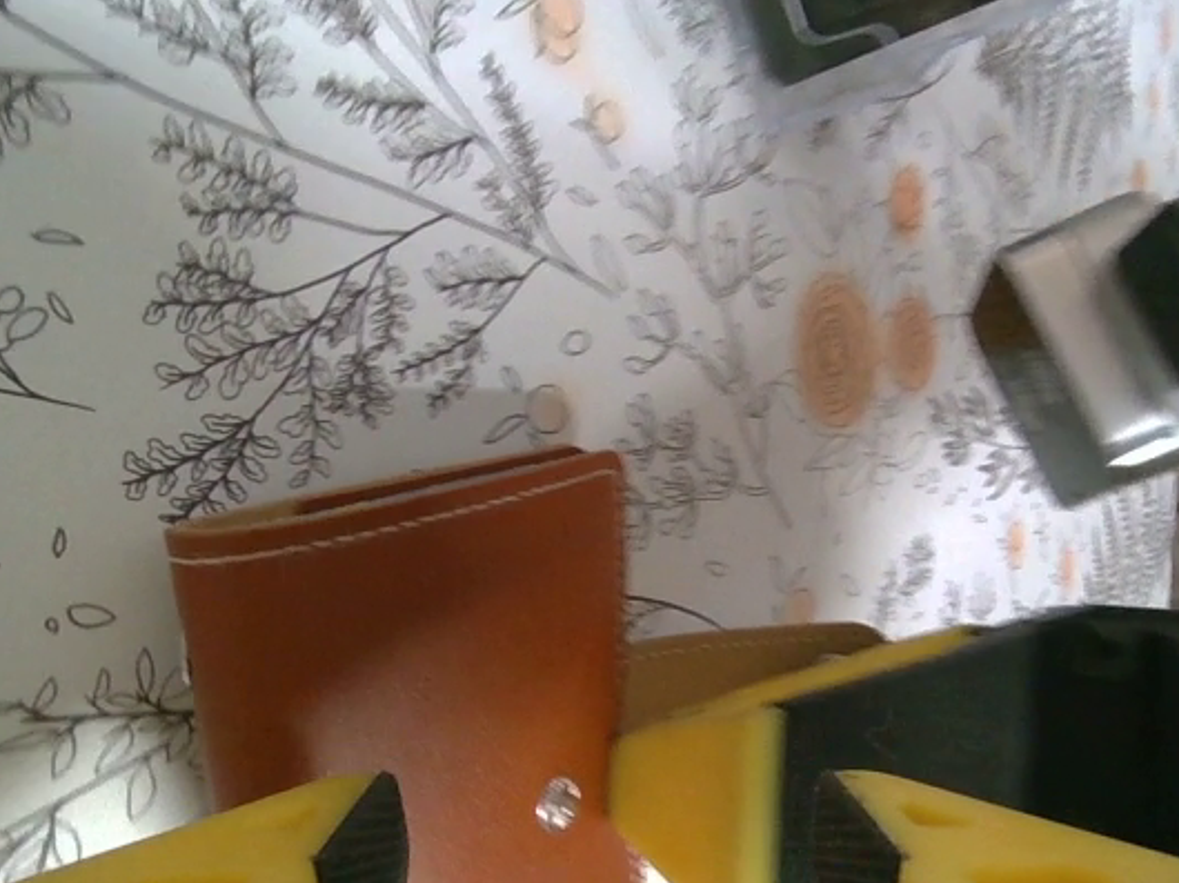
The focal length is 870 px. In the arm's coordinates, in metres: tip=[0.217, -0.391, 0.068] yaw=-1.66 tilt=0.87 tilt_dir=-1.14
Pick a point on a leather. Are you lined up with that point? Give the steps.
Leather: at (419, 626)
Going straight down, the gripper lands at: (432, 740)
Gap right in the image ≈ -0.002 m
Gap up in the image ≈ 0.016 m
Image right, in the arm's axes = (cos(yaw), sin(yaw)) = (cos(-1.66), sin(-1.66)) = (-0.089, -0.996)
Image up, in the arm's axes = (-sin(yaw), cos(yaw)) = (0.996, -0.089)
Move = gap right * image right + gap up * image up = -0.002 * (-0.089, -0.996) + 0.016 * (0.996, -0.089) = (0.016, 0.001) m
Target = tip + move = (0.217, -0.391) + (0.016, 0.001) = (0.233, -0.390) m
Distance to move = sqrt(0.016^2 + 0.001^2) = 0.016 m
Lined up (within 0.02 m)? 0.016 < 0.02, so yes
